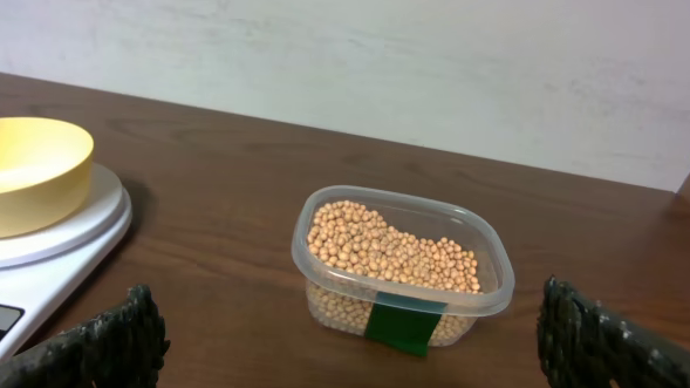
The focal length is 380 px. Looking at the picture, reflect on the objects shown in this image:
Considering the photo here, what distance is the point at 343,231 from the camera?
0.946 ft

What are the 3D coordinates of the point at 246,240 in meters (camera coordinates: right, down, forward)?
(-0.094, 0.044, 0.362)

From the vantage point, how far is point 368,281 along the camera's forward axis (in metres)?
0.241

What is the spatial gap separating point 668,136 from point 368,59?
1.644 feet

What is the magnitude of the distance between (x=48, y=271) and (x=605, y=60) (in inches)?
27.67

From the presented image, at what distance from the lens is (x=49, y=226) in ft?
0.903

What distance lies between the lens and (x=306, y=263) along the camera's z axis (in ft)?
0.818

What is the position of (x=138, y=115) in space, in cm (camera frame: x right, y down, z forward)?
(-30.7, -11.7, 56.0)

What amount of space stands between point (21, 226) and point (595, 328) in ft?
1.070

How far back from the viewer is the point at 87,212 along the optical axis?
0.301m

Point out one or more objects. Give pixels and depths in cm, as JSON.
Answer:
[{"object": "beans", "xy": [389, 250], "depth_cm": 29.6}]

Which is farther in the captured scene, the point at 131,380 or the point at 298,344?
the point at 298,344

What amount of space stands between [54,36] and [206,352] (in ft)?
1.855

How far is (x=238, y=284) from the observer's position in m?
0.316

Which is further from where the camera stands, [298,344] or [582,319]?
[298,344]

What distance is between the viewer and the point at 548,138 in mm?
617

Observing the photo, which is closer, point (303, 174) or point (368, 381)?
point (368, 381)

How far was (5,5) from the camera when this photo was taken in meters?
0.538
